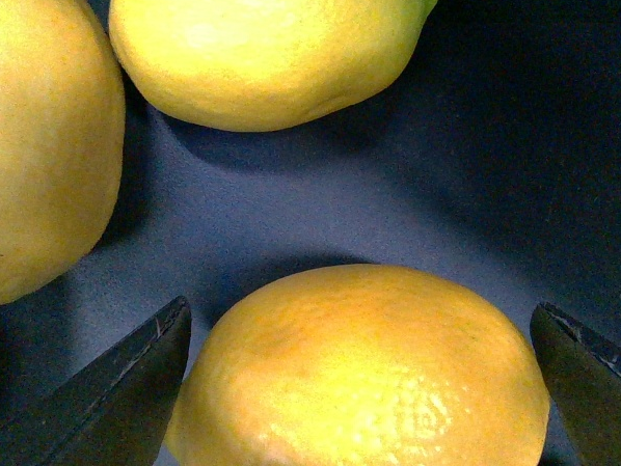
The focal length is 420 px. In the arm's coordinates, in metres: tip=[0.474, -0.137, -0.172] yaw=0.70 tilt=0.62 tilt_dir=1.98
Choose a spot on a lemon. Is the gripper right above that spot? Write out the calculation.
Lemon: pixel (368, 362)
Going straight down, the gripper lands at: (358, 314)
Error right in the picture ≈ -0.006 m, after correcting for the viewing angle (in raw pixels, the point is right of the landing spot)
Error up in the picture ≈ -0.004 m
Picture right, in the arm's axes = (cos(yaw), sin(yaw)) = (cos(0.70), sin(0.70)) = (0.765, 0.644)
Picture up, in the arm's axes = (-sin(yaw), cos(yaw)) = (-0.644, 0.765)
Move = error right × picture right + error up × picture up = -0.006 × (0.765, 0.644) + (-0.004) × (-0.644, 0.765) = (-0.002, -0.007) m
New position = tip + move = (0.474, -0.137) + (-0.002, -0.007) = (0.472, -0.144) m
Distance to move = √((-0.002)² + (-0.007)²) = 0.007 m
Lined up (within 0.02 m)? 0.007 < 0.02, so yes
